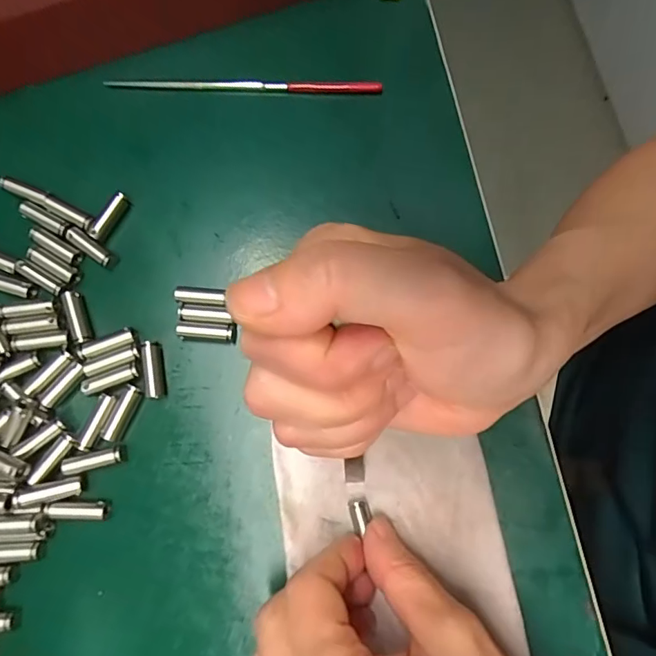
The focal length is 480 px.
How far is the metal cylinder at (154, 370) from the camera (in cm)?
21.0
